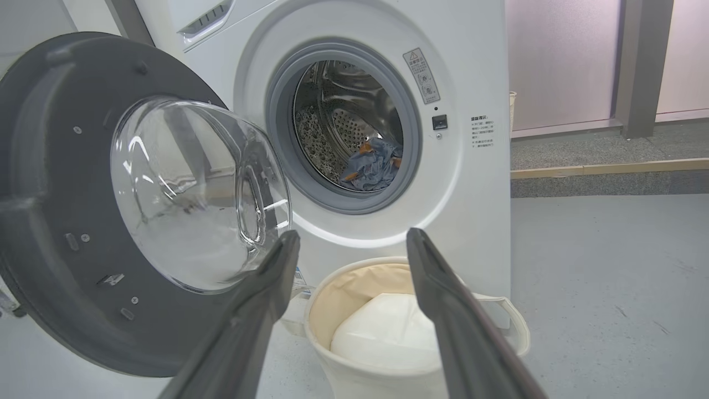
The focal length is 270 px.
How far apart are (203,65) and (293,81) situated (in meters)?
0.201

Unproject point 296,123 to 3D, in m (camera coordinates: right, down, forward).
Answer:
(-0.137, -0.177, 0.658)

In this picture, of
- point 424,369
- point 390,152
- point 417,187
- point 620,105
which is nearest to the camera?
point 424,369

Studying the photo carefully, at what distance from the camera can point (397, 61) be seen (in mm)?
418

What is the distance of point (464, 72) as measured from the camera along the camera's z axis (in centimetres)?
37.3

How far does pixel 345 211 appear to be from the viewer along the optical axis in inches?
24.62

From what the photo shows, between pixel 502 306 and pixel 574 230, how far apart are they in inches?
20.77

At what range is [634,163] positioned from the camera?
0.829 meters

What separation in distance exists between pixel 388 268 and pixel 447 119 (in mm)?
329

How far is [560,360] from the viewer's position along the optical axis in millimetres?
503

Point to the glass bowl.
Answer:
(194, 194)

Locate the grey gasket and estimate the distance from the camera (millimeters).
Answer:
(412, 144), 470 millimeters

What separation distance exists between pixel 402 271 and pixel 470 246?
0.156m

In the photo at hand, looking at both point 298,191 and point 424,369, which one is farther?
point 298,191

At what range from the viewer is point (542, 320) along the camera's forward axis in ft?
1.922

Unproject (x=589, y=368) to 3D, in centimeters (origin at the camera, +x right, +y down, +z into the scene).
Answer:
(43.2, 31.2, 47.6)

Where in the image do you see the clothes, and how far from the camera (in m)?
(374,167), 0.652 m

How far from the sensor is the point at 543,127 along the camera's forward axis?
1.140m

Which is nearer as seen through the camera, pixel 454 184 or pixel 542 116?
pixel 454 184

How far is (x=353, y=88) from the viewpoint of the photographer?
80.4cm
